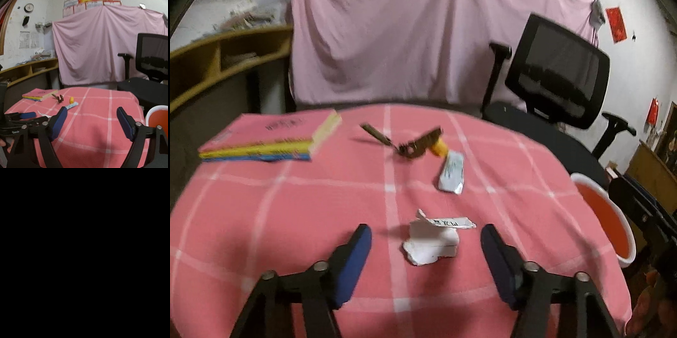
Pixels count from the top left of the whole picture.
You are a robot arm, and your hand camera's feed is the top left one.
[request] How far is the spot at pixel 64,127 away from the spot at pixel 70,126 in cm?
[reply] 1.6 cm.
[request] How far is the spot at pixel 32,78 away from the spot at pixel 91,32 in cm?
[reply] 92.5 cm.
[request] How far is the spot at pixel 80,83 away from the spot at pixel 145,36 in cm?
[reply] 107.3 cm.
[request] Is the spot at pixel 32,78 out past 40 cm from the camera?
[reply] Yes.
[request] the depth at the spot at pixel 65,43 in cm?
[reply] 106.2 cm.
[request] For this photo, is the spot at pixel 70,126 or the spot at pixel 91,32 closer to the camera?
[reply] The spot at pixel 70,126.
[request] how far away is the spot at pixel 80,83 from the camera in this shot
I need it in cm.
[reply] 119.7 cm.
